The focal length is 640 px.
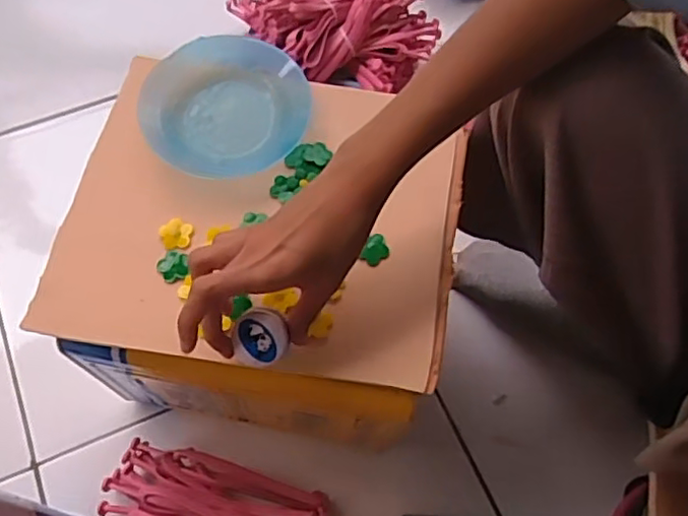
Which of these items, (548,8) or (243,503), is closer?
(548,8)

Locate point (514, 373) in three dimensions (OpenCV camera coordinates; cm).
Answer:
(17.7, 12.0, 67.9)

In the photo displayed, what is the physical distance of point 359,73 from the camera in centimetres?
77.9

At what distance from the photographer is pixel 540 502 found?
2.034 feet

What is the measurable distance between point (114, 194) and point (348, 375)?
8.66 inches

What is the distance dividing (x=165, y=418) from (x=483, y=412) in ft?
1.058

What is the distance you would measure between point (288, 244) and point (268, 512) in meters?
0.319

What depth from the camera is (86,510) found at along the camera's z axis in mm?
611

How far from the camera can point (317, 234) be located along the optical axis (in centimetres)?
37.3

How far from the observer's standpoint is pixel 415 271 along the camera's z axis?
458mm

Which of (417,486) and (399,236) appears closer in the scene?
(399,236)

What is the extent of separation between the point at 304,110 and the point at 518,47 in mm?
184

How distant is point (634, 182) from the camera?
1.308ft

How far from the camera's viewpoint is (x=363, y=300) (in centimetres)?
45.4

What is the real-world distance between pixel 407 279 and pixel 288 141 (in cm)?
13.8

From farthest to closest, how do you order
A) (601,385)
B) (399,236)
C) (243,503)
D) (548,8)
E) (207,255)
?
(601,385) → (243,503) → (399,236) → (207,255) → (548,8)

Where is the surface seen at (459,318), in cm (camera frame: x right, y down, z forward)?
(12.4, 6.4, 69.4)

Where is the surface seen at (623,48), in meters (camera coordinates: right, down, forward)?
(0.157, -0.118, 0.362)

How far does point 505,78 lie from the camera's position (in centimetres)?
36.8

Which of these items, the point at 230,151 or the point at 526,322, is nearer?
the point at 230,151

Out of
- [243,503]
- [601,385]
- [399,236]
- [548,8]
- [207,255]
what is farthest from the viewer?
[601,385]

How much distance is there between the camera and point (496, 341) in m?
0.690

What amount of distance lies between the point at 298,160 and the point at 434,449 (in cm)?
33.1
